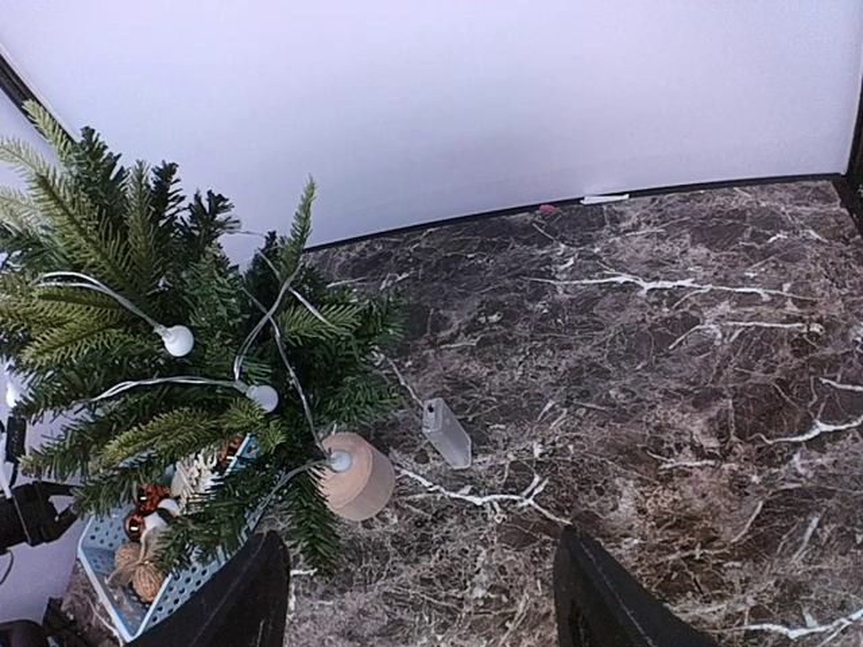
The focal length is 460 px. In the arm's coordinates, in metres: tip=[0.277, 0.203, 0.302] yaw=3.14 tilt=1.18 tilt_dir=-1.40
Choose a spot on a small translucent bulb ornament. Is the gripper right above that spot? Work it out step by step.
Small translucent bulb ornament: at (178, 337)
Where the gripper would land: (568, 611)
Gap right in the picture ≈ -0.134 m
Gap up in the picture ≈ 0.109 m
Picture right, in the arm's axes = (cos(yaw), sin(yaw)) = (cos(3.14), sin(3.14)) = (-1.000, 0.002)
Picture up, in the arm's axes = (-sin(yaw), cos(yaw)) = (-0.002, -1.000)
Move = gap right × picture right + gap up × picture up = -0.134 × (-1.000, 0.002) + 0.109 × (-0.002, -1.000) = (0.134, -0.109) m
Target = tip + move = (0.277, 0.203) + (0.134, -0.109) = (0.411, 0.094) m
Length of the move = √(0.134² + (-0.109)²) = 0.173 m
Lined up (within 0.02 m)? 0.173 ≥ 0.02, so no
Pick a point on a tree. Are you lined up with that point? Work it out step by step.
Tree: at (91, 216)
Where the gripper would land: (568, 611)
Gap right in the picture ≈ -0.141 m
Gap up in the picture ≈ 0.132 m
Picture right, in the arm's axes = (cos(yaw), sin(yaw)) = (cos(3.14), sin(3.14)) = (-1.000, 0.002)
Picture up, in the arm's axes = (-sin(yaw), cos(yaw)) = (-0.002, -1.000)
Move = gap right × picture right + gap up × picture up = -0.141 × (-1.000, 0.002) + 0.132 × (-0.002, -1.000) = (0.141, -0.132) m
Target = tip + move = (0.277, 0.203) + (0.141, -0.132) = (0.418, 0.071) m
Length of the move = √(0.141² + (-0.132)²) = 0.193 m
Lined up (within 0.02 m)? 0.193 ≥ 0.02, so no
